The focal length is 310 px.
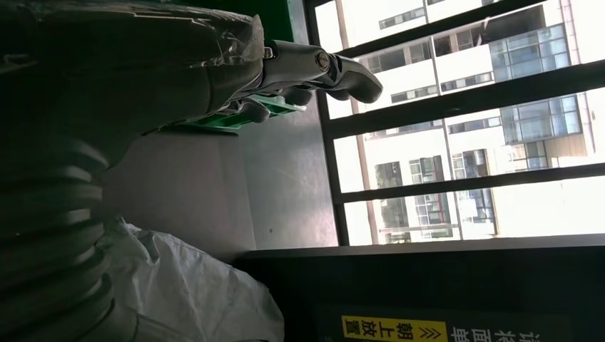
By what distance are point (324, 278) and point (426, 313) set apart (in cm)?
9.7

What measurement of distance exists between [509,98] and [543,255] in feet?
7.151

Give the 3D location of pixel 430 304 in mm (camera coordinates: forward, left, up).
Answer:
(266, -111, -114)

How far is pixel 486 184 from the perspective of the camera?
210.3 cm

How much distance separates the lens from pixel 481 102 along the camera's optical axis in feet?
6.761

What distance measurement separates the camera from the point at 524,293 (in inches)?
9.29

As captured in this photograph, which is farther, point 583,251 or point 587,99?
point 587,99

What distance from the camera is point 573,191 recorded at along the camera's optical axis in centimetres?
189.7

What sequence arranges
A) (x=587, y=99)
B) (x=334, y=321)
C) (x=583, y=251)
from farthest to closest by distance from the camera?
(x=587, y=99)
(x=334, y=321)
(x=583, y=251)

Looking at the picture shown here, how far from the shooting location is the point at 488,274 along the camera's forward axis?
246 mm

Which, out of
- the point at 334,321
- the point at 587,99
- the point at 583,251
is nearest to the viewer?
the point at 583,251

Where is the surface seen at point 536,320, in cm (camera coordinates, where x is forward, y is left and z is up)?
(23.3, -17.8, -11.3)

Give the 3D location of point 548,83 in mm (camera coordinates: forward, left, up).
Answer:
(1898, -1530, 565)

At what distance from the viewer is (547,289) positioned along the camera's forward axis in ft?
0.753

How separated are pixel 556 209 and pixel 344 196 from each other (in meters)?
1.411

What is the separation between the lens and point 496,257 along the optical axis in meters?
0.244

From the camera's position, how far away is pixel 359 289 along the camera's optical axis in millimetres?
293

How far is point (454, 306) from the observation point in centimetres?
25.7

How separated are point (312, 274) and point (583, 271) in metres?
0.218

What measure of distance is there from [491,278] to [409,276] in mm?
64

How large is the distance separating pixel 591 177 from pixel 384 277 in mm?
2310

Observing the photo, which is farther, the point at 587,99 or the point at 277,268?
the point at 587,99

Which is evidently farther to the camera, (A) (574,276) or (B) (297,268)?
(B) (297,268)
